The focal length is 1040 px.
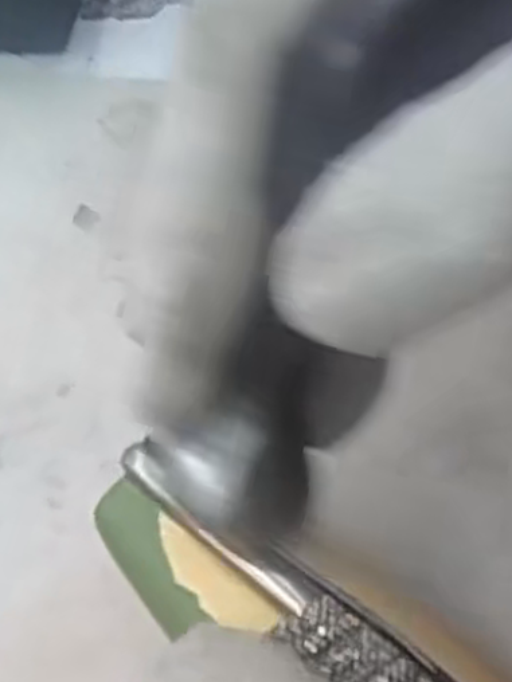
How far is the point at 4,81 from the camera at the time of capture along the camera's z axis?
0.338 m

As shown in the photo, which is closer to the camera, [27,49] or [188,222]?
[188,222]

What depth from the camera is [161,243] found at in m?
0.160

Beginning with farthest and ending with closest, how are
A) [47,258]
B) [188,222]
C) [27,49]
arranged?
[27,49]
[47,258]
[188,222]

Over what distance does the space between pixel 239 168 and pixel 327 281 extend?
0.028 meters

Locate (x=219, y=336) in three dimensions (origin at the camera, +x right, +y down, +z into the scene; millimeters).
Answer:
(-5, -1, 165)

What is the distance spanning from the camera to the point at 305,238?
141 millimetres

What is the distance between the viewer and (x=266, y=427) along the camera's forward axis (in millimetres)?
178

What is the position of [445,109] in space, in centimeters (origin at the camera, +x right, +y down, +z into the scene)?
(2.7, -3.3, 14.2)

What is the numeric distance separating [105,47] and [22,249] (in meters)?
0.086

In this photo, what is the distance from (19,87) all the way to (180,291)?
7.94 inches

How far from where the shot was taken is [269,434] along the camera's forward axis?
0.584ft

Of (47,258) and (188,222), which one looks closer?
(188,222)

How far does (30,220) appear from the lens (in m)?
0.307

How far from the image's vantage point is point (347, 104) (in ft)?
0.528

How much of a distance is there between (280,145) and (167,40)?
0.663 ft

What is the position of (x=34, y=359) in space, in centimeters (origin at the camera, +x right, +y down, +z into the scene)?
(-5.9, 0.4, 29.1)

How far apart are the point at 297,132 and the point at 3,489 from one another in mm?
151

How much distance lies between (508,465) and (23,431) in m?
0.127

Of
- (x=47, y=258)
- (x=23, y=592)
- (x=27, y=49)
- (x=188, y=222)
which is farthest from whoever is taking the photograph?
(x=27, y=49)

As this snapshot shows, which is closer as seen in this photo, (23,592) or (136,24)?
(23,592)

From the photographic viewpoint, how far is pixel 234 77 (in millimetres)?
158

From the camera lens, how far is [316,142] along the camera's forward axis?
16.1cm
